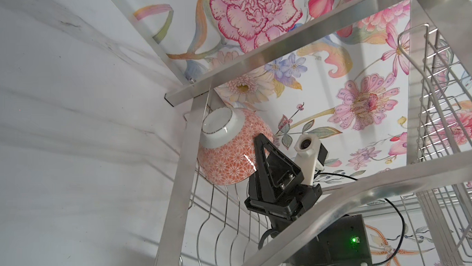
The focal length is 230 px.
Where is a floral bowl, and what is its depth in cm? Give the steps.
Position in the image: (226, 156)
Edges: (207, 180), (250, 111)
Size in pixels = sqrt((250 - 207)^2 + (180 - 111)^2) = 81 px
True size ≈ 10.4 cm
Distance from the camera = focal length * true size / size in pixels = 230 * 10.4 / 81 = 29.5 cm
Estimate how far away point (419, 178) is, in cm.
14.0
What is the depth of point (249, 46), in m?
0.405
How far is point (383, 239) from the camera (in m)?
0.825
